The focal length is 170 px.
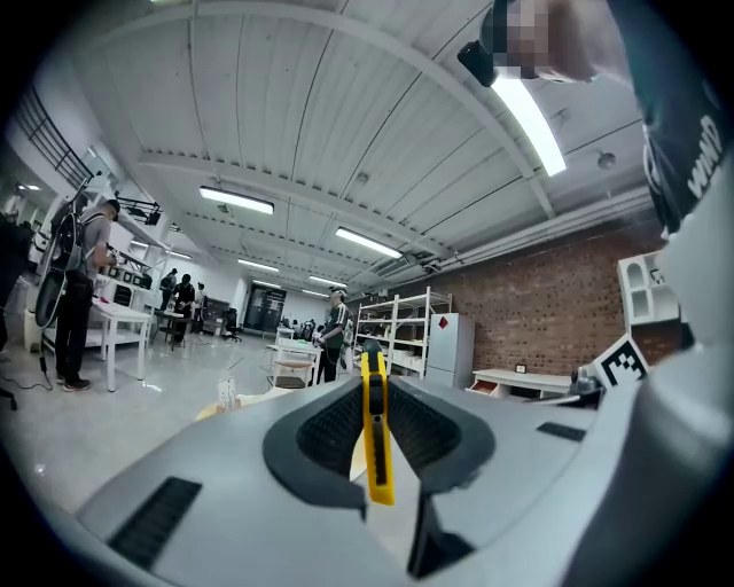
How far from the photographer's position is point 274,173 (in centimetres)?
198.3

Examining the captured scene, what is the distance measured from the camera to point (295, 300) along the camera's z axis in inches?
213.39

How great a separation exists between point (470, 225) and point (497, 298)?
4.266ft

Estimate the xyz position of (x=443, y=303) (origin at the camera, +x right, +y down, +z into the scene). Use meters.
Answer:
(1.555, 0.202, 3.466)

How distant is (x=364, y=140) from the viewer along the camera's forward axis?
150.6 cm

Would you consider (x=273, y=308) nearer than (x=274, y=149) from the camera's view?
No

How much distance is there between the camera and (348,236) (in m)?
2.763

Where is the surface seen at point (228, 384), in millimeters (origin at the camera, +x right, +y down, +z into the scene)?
(-478, 312, 458)

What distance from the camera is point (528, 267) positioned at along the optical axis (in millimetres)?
2120

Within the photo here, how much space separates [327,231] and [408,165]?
2104mm

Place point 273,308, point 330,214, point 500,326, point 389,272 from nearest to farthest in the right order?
1. point 500,326
2. point 330,214
3. point 389,272
4. point 273,308

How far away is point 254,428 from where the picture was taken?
0.061 meters

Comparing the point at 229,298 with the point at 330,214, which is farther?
the point at 229,298

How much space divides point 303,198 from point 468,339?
3.325m

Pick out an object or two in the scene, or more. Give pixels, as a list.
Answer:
- yellow utility knife [374, 430]

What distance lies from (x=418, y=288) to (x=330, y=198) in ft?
9.776

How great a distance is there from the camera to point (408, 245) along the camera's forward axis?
138.84 inches

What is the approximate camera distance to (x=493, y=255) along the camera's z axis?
2.558 m
